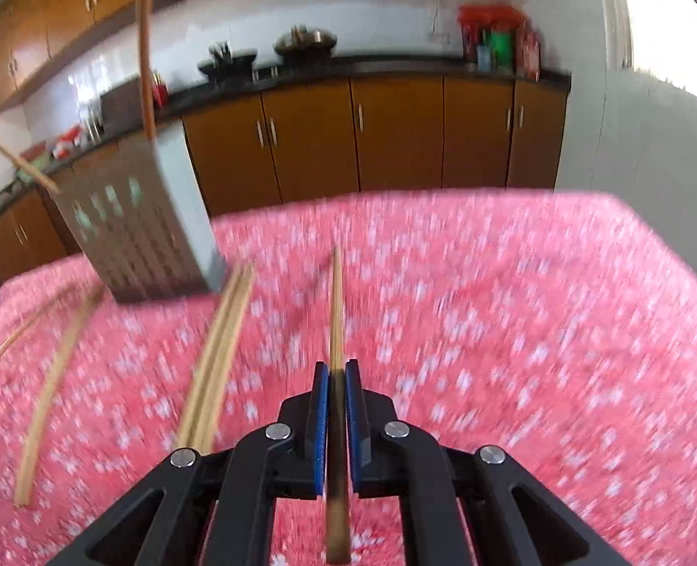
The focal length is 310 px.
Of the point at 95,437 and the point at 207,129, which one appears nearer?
the point at 95,437

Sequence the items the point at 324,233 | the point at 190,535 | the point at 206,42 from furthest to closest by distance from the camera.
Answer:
the point at 206,42, the point at 324,233, the point at 190,535

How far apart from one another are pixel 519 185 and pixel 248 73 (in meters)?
1.530

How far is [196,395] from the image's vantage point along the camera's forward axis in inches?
6.96

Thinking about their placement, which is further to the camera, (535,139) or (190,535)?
(535,139)

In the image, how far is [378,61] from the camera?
145.7cm

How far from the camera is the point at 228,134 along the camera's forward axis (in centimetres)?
117.5

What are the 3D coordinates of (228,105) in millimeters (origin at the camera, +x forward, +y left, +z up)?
(1091, 502, 767)

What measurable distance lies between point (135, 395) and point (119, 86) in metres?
2.136

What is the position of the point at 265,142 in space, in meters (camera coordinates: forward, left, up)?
(1.229, 0.358, 0.622)

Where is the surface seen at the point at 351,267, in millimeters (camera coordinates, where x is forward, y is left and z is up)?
(273, -3, 14)

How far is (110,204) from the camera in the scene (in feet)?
0.606

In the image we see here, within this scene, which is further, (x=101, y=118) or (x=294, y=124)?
(x=101, y=118)

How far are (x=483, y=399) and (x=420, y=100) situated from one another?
1.350 meters

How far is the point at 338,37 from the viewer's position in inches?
53.43

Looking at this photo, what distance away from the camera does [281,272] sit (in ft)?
0.901

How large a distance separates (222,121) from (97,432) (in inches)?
52.27

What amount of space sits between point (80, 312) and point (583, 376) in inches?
18.85

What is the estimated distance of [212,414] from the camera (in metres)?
0.166

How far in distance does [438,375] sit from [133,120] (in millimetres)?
2110

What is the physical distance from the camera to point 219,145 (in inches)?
47.16

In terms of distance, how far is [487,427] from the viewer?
0.148m

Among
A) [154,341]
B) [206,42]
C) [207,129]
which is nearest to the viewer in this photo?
[154,341]
